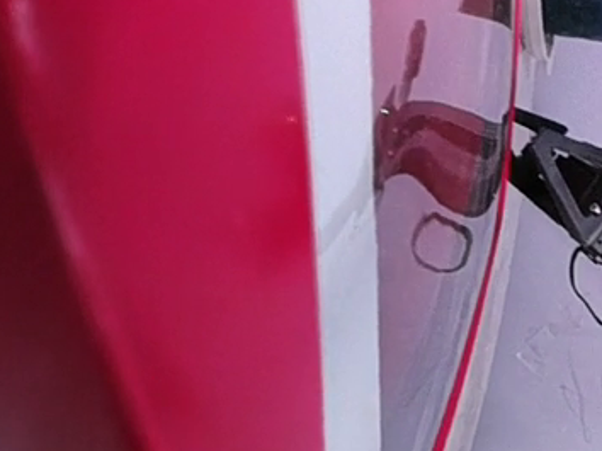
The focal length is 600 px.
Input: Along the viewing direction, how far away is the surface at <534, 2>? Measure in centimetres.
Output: about 56.1 cm
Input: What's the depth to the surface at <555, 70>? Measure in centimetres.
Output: about 78.9 cm
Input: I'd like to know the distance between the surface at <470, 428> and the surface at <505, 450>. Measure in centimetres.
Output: about 14.1 cm
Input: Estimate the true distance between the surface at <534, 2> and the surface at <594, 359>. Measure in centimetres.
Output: about 44.8 cm
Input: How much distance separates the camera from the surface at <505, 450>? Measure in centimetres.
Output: about 74.6 cm
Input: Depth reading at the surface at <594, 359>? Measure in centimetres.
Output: about 71.3 cm
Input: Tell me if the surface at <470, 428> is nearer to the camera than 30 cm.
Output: no
